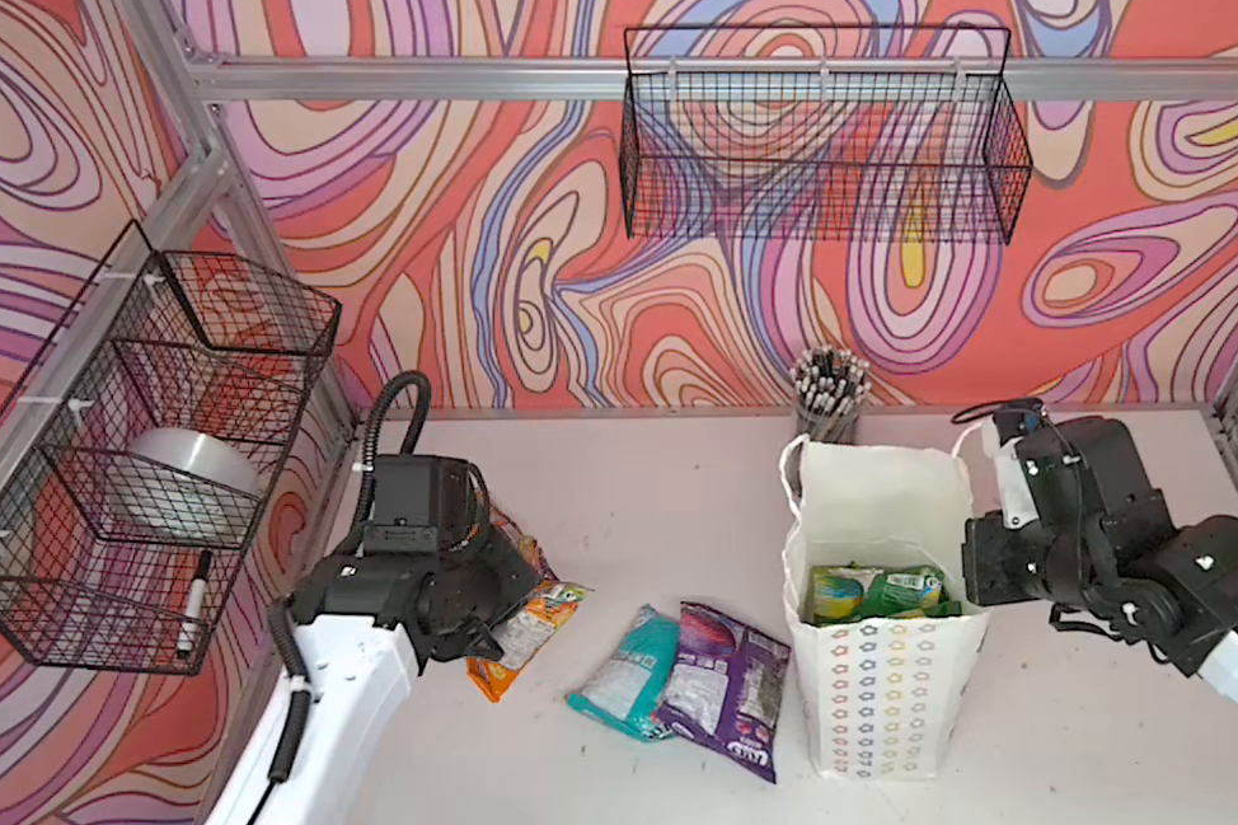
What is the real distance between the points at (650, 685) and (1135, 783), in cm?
49.1
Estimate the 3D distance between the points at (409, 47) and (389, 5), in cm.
4.0
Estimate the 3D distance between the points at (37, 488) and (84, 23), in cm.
41.9
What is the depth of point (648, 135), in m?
1.003
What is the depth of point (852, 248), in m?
1.111
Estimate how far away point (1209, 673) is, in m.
0.514
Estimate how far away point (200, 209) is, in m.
0.900
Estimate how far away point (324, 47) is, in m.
0.914
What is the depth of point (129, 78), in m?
0.854
